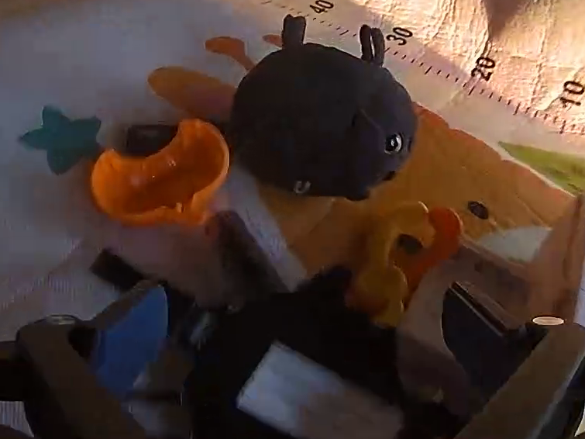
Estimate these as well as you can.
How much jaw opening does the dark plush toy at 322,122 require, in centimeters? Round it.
9 cm

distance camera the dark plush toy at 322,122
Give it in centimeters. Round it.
26 cm

